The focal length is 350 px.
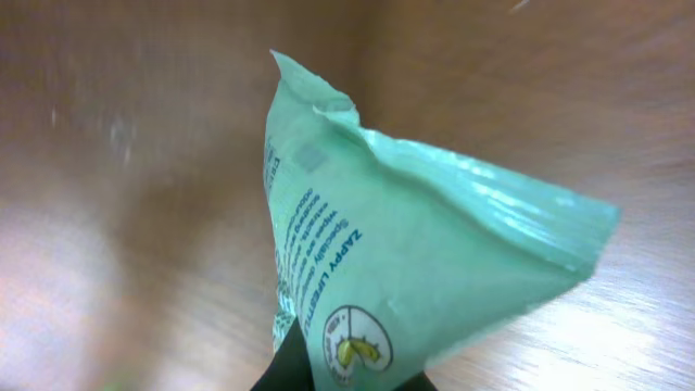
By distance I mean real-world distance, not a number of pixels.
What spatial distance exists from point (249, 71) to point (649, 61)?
129 millimetres

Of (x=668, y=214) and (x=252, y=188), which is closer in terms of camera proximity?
(x=668, y=214)

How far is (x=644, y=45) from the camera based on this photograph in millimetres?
93

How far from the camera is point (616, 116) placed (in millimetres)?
101

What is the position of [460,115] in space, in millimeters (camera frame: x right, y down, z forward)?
(39, -26, 117)

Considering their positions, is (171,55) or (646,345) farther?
(171,55)

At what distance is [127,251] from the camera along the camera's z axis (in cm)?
22.0

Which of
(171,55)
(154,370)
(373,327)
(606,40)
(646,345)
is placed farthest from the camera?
(154,370)

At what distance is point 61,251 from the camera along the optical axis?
0.251m

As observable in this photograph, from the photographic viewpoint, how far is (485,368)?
0.153 metres

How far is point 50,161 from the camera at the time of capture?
0.213 m

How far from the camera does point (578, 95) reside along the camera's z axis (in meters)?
0.102

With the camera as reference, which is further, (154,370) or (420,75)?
(154,370)

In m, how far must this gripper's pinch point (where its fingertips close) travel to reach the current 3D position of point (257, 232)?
0.089

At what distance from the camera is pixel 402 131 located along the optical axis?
0.414ft

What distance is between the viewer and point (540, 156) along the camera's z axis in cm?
11.3

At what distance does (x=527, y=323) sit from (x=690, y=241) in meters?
0.058

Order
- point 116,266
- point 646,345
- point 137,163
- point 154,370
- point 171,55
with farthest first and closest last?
point 154,370 → point 116,266 → point 137,163 → point 171,55 → point 646,345

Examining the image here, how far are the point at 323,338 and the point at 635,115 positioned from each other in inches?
4.15

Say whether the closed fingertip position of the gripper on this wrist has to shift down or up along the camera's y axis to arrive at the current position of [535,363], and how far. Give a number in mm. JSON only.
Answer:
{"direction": "down", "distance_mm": 34}

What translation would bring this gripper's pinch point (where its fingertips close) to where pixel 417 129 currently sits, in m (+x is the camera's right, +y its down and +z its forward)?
(0.026, -0.057, 0.029)

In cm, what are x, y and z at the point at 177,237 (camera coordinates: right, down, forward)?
(-9.3, 2.4, 19.6)

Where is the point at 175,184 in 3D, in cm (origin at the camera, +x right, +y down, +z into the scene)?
(-8.7, -0.5, 18.0)

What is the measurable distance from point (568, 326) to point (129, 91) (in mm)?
215

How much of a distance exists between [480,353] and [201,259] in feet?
0.488

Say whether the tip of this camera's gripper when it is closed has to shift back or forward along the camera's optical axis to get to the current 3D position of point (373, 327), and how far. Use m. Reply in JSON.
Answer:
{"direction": "back", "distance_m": 0.031}

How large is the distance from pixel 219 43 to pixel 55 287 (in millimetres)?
262
